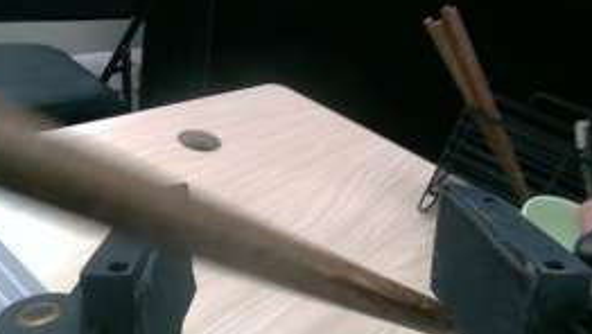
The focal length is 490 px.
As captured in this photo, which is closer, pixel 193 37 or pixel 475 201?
pixel 475 201

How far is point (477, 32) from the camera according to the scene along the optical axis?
106.0cm

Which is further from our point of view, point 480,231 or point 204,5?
point 204,5

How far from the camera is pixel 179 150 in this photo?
20.59 inches

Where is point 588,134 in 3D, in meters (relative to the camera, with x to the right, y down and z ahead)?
(0.246, -0.027, 0.427)

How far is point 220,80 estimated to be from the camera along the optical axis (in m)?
1.653

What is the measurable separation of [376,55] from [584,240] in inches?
42.52

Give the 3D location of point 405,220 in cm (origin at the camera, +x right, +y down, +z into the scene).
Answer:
(11.5, 5.7, 52.5)

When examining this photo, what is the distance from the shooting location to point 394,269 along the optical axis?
44.3 centimetres

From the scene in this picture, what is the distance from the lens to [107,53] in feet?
5.843

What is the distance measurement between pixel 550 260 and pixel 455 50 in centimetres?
41.5

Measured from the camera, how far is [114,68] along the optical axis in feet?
3.773

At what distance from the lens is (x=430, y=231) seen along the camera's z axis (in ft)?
1.702

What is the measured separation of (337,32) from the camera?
1.301 m

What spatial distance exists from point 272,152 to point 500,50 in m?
0.680

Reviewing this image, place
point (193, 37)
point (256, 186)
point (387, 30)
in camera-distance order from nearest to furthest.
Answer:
point (256, 186) < point (387, 30) < point (193, 37)

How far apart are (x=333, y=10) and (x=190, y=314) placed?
1.098m

